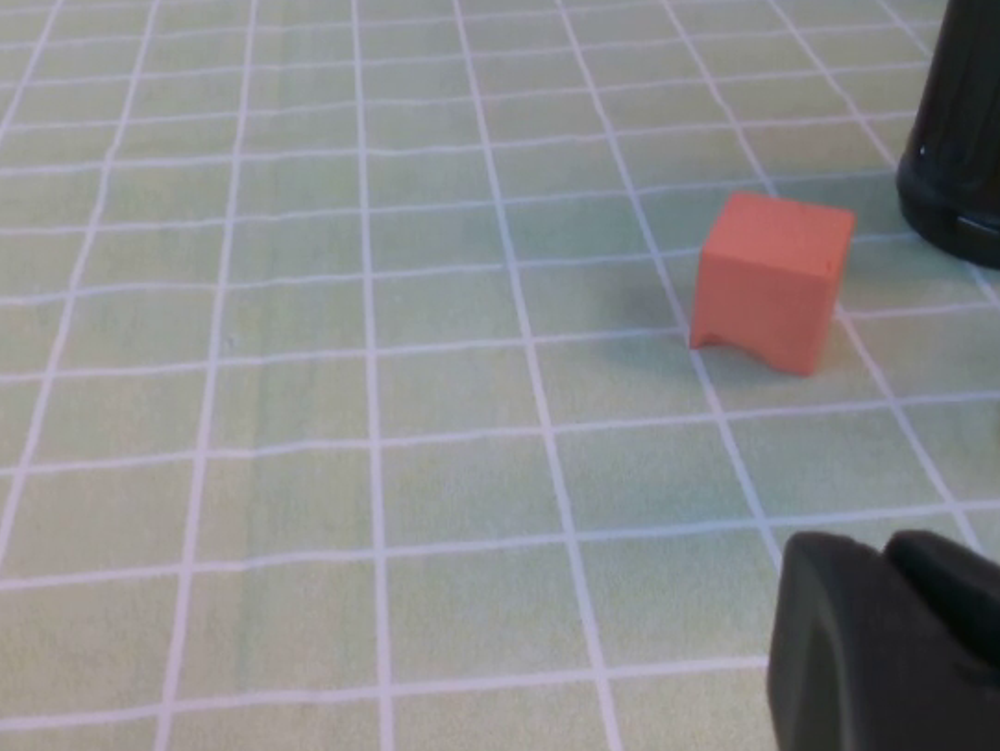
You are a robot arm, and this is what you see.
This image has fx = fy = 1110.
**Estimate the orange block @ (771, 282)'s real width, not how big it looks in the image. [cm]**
3.7 cm

